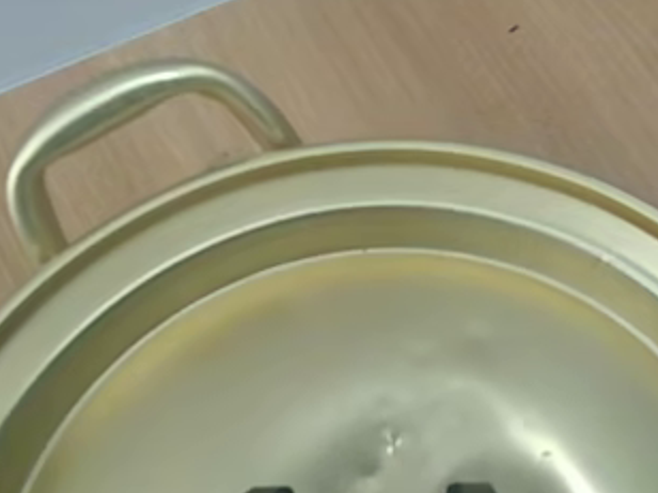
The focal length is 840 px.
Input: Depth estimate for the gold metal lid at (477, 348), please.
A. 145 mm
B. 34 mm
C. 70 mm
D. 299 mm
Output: A
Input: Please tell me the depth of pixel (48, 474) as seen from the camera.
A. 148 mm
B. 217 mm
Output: A
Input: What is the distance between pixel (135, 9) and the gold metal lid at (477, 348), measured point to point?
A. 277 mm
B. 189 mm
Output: B
